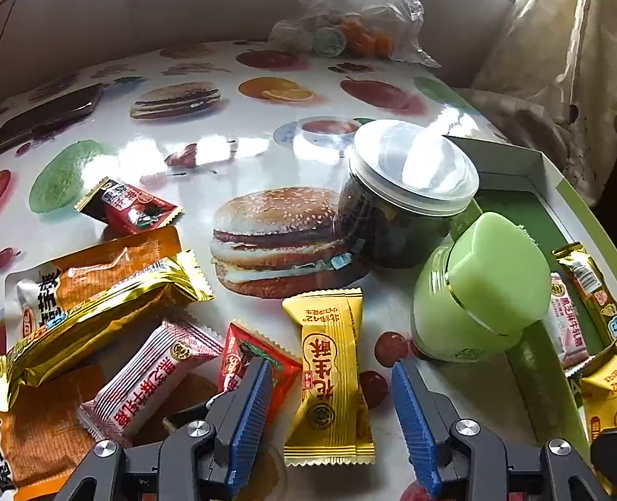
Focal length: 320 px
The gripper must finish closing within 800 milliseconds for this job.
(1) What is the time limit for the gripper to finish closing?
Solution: 800 milliseconds
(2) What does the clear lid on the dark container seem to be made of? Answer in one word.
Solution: Plastic
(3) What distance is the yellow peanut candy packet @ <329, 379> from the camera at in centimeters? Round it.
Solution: Approx. 12 centimeters
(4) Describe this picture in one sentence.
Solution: A gripper reaches toward wrapped snacks on a table covered with food pictures, with two lidded containers and an open box nearby.
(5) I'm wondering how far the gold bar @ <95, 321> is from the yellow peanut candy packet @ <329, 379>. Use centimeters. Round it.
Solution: Approx. 10 centimeters
